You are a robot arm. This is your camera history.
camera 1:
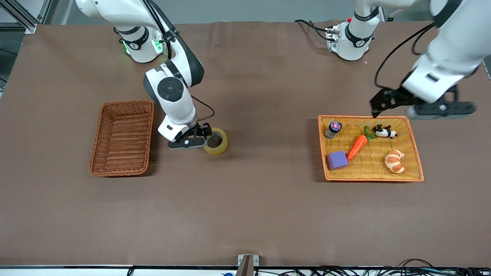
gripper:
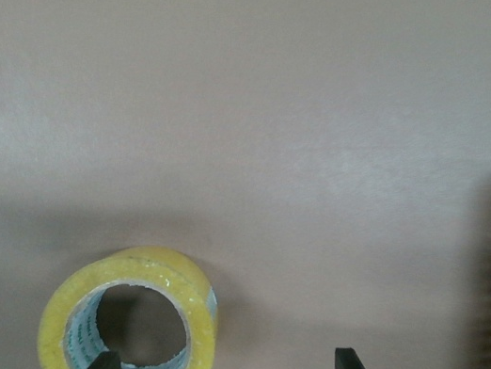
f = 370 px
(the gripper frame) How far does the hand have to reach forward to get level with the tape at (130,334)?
Something like 0.094 m.

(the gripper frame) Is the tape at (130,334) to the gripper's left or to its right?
Should be left.

